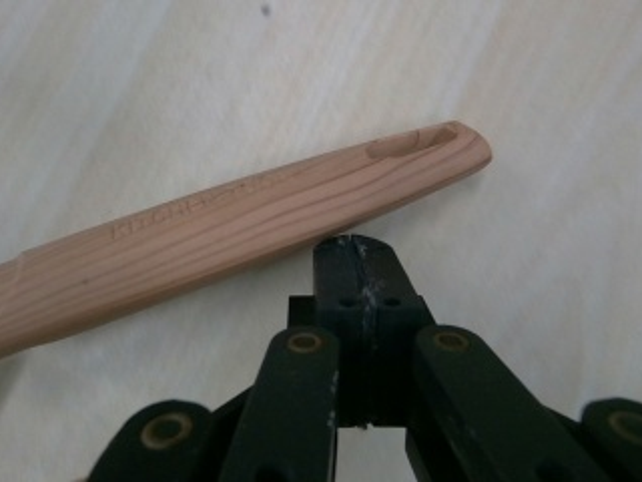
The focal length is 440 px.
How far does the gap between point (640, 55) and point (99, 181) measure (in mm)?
163

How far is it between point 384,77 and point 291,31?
0.030 meters

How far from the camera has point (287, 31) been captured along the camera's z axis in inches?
4.88

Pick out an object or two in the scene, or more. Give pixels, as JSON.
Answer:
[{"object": "wooden handle", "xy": [211, 235]}]

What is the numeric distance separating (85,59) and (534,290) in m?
0.143

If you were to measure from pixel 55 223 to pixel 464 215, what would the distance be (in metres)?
0.113

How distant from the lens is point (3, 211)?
0.113 metres

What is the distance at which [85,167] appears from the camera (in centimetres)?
11.6

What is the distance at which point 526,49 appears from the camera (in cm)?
12.9

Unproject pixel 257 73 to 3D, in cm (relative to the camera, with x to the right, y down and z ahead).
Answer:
(-1.8, -4.7, 12.2)

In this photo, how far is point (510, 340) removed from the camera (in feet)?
0.409

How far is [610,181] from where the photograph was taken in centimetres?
12.9

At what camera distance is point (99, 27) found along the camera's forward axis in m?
0.119

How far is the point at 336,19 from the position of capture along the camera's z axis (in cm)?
12.5

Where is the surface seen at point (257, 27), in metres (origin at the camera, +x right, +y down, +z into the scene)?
(-0.018, -0.061, 0.123)
